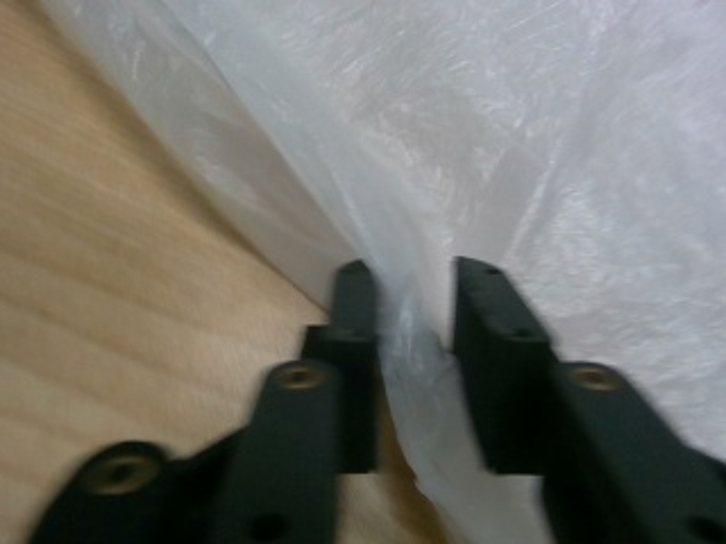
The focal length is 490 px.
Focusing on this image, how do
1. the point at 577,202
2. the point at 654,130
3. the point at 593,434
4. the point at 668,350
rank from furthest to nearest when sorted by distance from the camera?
the point at 654,130, the point at 577,202, the point at 668,350, the point at 593,434

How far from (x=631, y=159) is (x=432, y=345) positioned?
0.10m

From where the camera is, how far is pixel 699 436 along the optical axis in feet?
0.31

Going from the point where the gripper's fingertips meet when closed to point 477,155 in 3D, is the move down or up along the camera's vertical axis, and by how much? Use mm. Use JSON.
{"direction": "up", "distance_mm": 40}

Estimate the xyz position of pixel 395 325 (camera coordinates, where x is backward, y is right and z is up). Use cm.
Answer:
(-9.5, 0.6, -1.0)

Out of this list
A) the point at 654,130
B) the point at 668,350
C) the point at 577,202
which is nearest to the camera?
the point at 668,350

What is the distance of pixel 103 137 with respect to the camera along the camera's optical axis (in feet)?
0.44

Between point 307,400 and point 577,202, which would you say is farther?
point 577,202

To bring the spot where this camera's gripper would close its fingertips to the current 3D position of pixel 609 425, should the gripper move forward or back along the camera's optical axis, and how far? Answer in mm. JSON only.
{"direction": "back", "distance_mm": 50}

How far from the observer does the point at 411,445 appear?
0.09 m

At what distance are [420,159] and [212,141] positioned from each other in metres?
0.05

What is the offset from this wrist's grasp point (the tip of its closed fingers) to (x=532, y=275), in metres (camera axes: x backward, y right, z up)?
(0.000, 0.028, 0.008)

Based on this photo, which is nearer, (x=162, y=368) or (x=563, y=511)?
(x=563, y=511)

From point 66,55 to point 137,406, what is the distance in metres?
0.11

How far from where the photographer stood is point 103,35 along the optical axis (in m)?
0.13

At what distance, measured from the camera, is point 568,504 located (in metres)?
0.07

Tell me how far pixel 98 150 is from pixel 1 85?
0.04m

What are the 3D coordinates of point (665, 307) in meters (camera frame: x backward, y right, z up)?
(-0.113, 0.071, -0.008)

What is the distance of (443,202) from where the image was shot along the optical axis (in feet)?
0.40

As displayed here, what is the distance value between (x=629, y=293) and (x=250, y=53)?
0.383 ft

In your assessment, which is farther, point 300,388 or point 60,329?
point 60,329

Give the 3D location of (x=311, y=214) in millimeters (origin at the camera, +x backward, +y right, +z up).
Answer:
(-106, -11, 12)

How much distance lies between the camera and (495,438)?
79 mm

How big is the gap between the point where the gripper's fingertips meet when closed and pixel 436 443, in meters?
0.03

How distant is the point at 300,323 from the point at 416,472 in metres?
0.04

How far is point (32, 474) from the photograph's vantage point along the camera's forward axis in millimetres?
94

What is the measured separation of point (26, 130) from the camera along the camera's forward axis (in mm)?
134
